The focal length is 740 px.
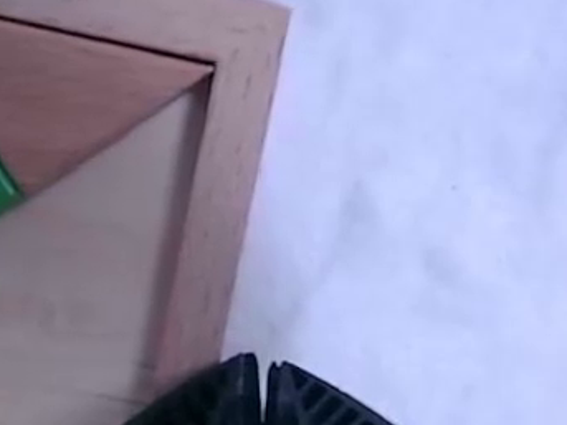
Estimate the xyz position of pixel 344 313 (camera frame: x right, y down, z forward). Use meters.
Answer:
(0.011, 0.018, 0.133)

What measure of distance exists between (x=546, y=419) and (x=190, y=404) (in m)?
0.07

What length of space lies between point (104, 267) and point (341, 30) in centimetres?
5.6

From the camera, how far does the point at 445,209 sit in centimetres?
13.1

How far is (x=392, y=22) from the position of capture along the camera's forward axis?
0.13 m

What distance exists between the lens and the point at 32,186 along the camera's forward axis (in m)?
0.12

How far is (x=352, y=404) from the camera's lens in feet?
0.36

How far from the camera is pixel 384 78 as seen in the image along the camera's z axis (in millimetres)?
129

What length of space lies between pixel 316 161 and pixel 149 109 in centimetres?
2.9

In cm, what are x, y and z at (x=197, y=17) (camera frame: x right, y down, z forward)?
(-1.3, -3.0, 11.9)

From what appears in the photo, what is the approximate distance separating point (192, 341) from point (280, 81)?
0.05 metres

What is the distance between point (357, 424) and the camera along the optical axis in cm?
10.6

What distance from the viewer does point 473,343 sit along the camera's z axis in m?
0.13

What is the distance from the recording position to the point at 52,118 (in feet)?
0.39

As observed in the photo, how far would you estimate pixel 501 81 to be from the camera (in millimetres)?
129

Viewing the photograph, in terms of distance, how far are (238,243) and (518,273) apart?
1.99 inches

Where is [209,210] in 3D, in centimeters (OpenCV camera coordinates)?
(-1.2, 0.0, 12.4)
